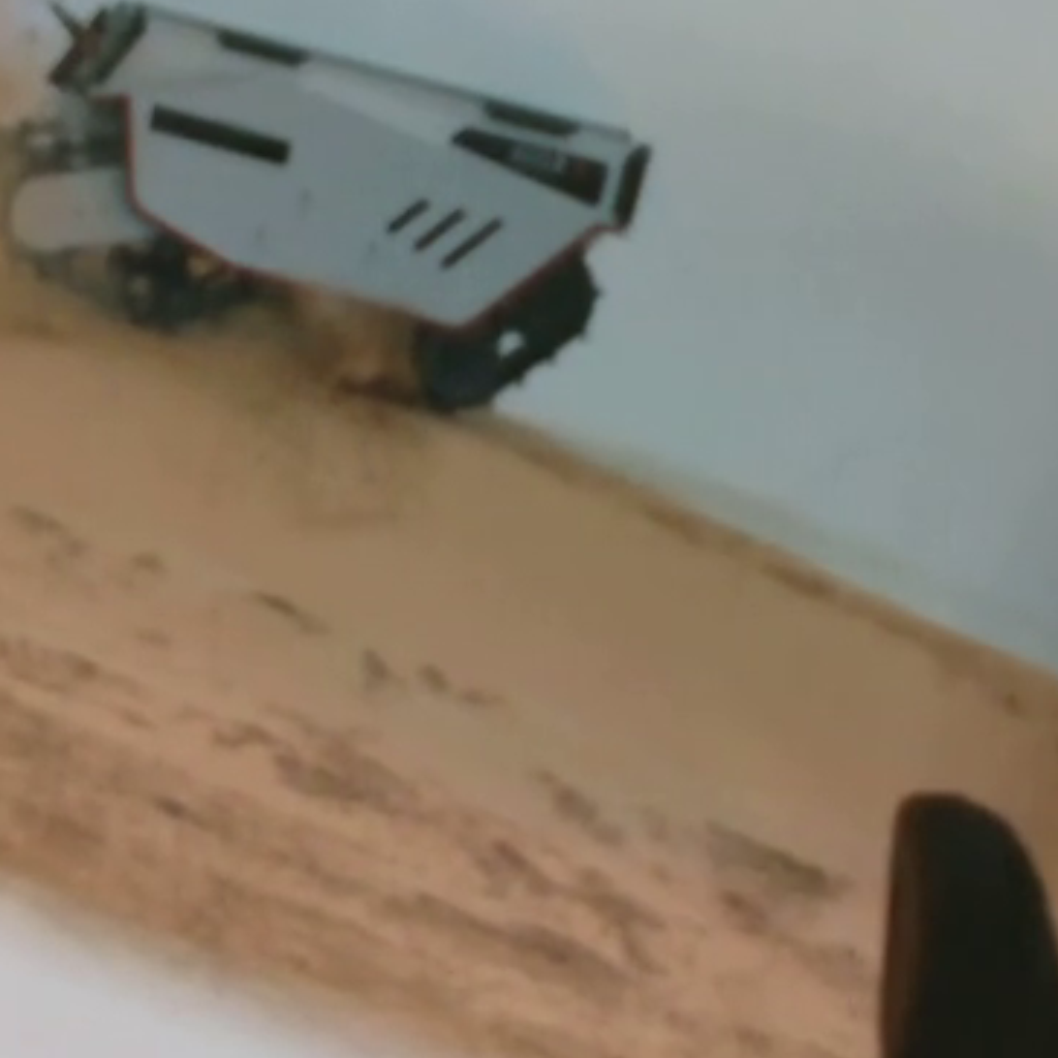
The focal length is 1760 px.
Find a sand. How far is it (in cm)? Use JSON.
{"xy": [388, 716], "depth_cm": 14.8}
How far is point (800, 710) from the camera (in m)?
0.139
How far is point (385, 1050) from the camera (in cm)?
14.9
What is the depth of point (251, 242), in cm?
15.0
